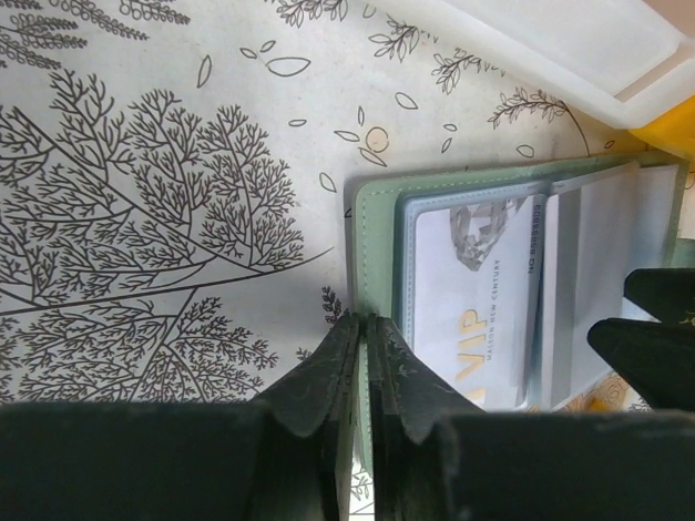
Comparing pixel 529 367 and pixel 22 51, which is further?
pixel 529 367

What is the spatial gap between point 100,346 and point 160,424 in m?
0.103

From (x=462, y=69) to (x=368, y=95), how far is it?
3.3cm

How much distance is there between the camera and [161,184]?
0.118m

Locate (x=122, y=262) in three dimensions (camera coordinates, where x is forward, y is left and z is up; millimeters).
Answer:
(119, 55, 0)

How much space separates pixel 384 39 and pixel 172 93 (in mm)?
58

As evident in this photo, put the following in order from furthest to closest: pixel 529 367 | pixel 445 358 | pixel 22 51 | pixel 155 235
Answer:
1. pixel 529 367
2. pixel 445 358
3. pixel 155 235
4. pixel 22 51

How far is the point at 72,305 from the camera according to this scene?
0.117m

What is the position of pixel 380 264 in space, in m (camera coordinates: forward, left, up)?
(0.147, -0.010, -0.001)

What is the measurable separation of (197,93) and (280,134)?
0.022 m

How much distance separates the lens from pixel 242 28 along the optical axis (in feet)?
0.379

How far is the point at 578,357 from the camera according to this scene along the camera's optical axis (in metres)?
0.197

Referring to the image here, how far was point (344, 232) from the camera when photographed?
14.2 cm

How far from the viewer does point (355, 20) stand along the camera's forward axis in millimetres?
126

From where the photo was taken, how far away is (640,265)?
8.02 inches

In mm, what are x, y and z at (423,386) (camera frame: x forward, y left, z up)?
(87, -14, -23)

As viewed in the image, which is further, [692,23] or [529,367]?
[529,367]

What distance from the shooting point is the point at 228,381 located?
14.0 centimetres

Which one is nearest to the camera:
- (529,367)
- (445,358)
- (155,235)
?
(155,235)

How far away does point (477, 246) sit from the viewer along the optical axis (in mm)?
154

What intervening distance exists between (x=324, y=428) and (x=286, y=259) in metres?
0.075

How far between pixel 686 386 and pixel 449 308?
80 millimetres

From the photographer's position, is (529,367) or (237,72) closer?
(237,72)
